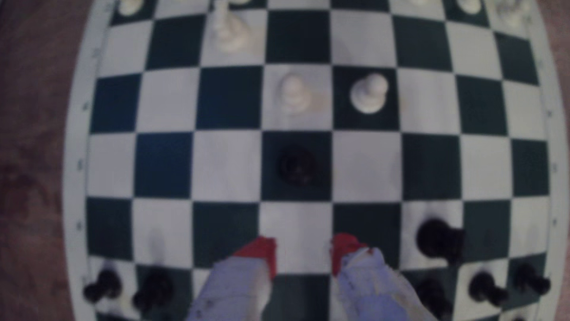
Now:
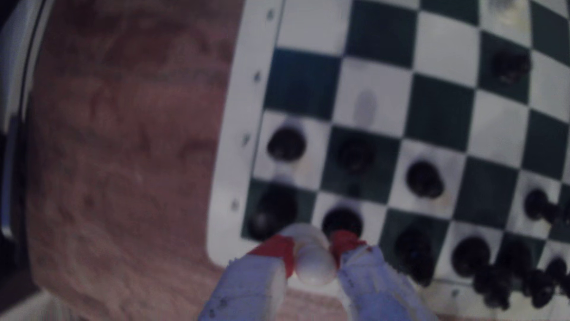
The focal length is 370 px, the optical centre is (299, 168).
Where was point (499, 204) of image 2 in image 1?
[313, 300]
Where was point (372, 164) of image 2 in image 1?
[171, 283]
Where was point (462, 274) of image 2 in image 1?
out of view
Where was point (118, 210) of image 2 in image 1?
out of view
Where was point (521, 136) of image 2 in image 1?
[324, 227]
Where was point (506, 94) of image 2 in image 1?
[296, 187]
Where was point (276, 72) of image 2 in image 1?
[90, 212]
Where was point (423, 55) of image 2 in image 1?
[198, 173]
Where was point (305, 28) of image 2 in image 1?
[103, 169]
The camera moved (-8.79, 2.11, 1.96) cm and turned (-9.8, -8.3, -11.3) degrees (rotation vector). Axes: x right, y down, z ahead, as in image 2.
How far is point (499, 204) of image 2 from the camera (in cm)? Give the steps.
In image 1: (313, 300)
Lens distortion: too large to triangulate
Depth ≈ 17.6 cm
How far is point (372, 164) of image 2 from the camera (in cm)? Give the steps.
In image 1: (171, 283)
Lens distortion: too large to triangulate
Depth ≈ 18.1 cm
